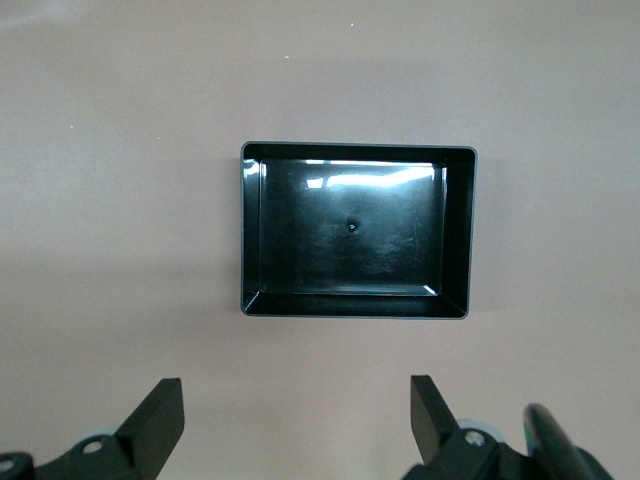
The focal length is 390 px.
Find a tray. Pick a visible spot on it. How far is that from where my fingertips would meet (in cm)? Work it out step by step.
Where the fingertips would meet: pixel (297, 382), depth ≈ 16.4 cm
Tray: pixel (455, 232), depth ≈ 59.4 cm
Forward = object depth - fingertip depth = 59.4 - 16.4 = 43.0 cm
Right of the fingertips ≈ 21.5 cm
Down from the fingertips ≈ -7.4 cm
Total distance = √(forward² + right² + down²) = √(43.0² + 21.5² + (-7.4)²) = 48.6 cm
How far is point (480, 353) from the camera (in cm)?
65.1
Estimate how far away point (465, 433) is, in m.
0.107
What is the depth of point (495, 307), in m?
0.644
